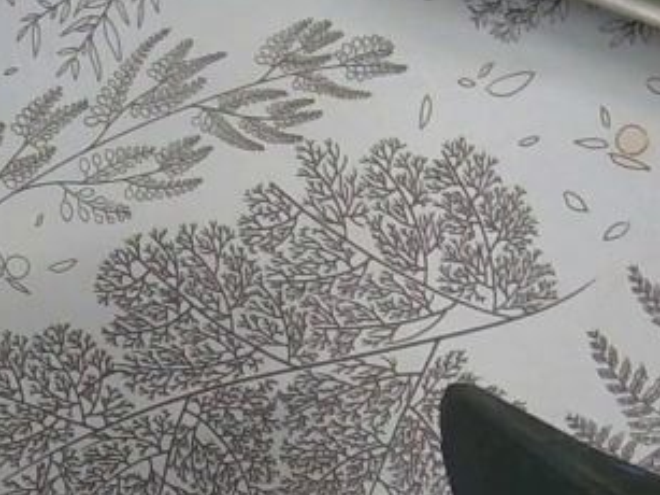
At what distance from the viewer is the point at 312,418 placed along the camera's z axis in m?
0.204

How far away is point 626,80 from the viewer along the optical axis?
0.695 ft

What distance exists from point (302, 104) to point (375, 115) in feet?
0.057

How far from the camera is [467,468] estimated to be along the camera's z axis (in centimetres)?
14.1

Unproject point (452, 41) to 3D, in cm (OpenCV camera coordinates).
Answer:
(2.8, -4.7, 20.5)

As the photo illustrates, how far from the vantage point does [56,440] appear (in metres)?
0.195

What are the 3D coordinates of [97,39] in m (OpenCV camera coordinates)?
(-0.054, -0.048, 0.192)

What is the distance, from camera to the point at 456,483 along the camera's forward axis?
146mm

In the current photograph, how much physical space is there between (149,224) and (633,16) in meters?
0.115

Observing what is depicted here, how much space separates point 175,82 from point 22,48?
36 mm

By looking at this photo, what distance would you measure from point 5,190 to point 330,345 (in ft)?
0.280

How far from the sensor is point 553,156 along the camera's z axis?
0.210m

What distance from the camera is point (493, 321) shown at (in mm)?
210

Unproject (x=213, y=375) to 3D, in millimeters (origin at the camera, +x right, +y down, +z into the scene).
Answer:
(-28, 31, 200)

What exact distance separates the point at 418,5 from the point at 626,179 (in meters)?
0.064

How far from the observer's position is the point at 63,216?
0.193 metres

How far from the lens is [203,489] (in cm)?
20.1

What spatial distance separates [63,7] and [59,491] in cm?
11.5
